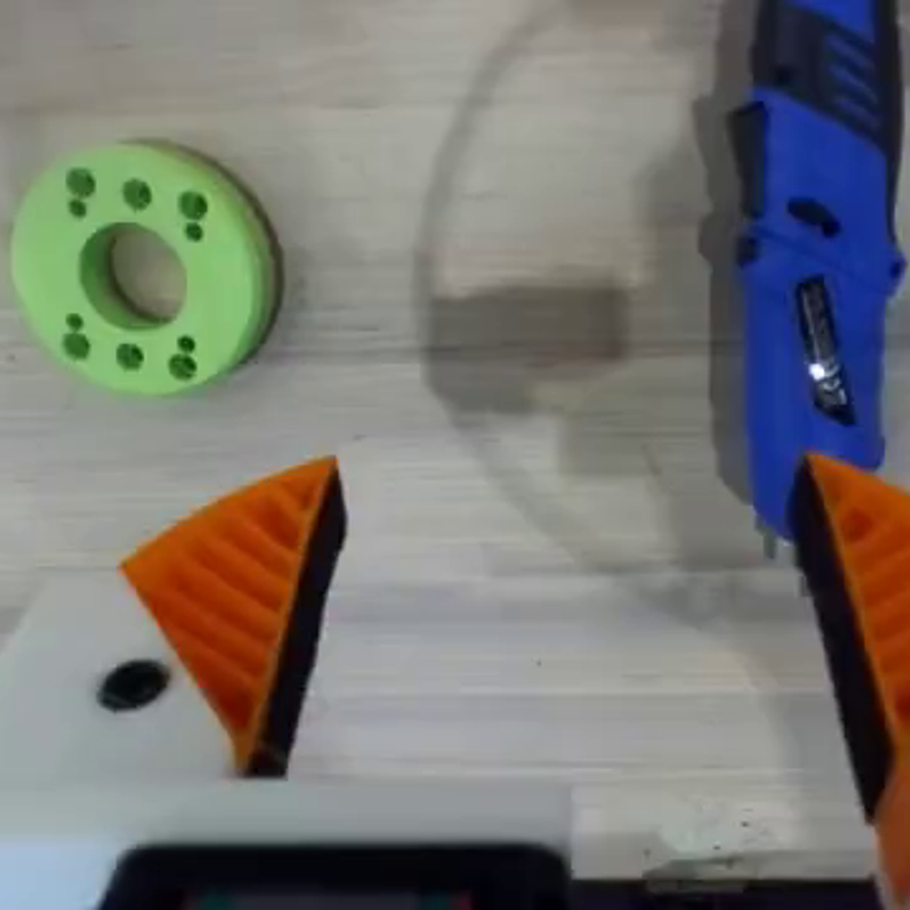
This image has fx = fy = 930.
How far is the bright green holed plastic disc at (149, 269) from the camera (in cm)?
32.2
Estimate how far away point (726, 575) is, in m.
0.37
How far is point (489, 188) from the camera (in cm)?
32.9
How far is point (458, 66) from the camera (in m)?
0.32
